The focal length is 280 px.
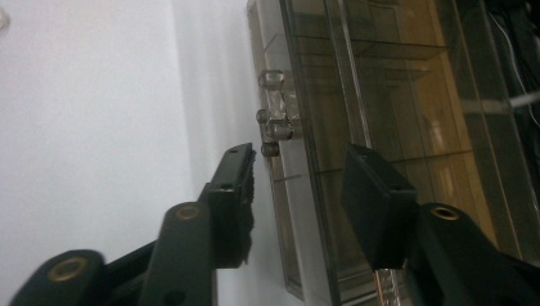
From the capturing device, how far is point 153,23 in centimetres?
21.1

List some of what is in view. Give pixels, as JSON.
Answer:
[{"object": "small clear latch", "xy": [275, 120]}]

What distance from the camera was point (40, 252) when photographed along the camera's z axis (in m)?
0.165

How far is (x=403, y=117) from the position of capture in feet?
0.693

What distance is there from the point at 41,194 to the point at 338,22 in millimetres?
200

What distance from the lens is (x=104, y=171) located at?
183 millimetres

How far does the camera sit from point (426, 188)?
0.207m

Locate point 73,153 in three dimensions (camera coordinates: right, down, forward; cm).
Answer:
(-12.7, 0.0, 17.9)

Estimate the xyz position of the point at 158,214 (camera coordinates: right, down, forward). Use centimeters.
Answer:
(-7.6, 4.2, 19.0)

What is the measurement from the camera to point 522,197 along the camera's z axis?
196mm

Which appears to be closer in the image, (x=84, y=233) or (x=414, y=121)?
(x=84, y=233)

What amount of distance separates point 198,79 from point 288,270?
161 millimetres

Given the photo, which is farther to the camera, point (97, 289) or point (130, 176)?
point (130, 176)

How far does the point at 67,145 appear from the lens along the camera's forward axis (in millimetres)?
179

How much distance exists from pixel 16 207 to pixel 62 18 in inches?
5.01

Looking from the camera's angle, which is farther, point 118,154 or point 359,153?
point 118,154

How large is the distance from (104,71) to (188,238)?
0.592 feet

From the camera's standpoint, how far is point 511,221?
197 millimetres
